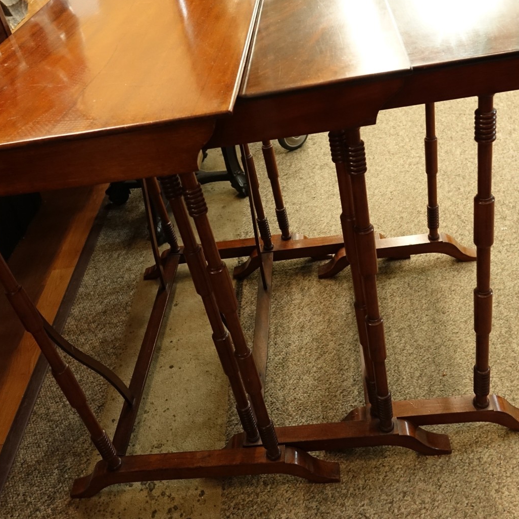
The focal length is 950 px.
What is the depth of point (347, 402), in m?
1.563
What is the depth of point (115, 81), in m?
1.176
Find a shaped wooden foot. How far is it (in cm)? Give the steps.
Position in the image: (207, 468)
Opposite edges: (74, 482), (334, 462)
Size in pixels = sqrt((334 - 74)**2 + (482 - 462)**2) = 261 px
Physical size ~ 39.9 cm
Depth = focal length * physical size / size in pixels = 950 * 39.9 / 261 = 145.2 cm
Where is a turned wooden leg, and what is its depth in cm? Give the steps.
Position in the image: (483, 246)
Opposite edges: (480, 406), (485, 96)
Size in pixels = sqrt((485 - 480)**2 + (406 - 96)**2) = 310 px
Physical size ~ 42.6 cm
Depth = focal length * physical size / size in pixels = 950 * 42.6 / 310 = 130.5 cm
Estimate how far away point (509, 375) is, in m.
1.540
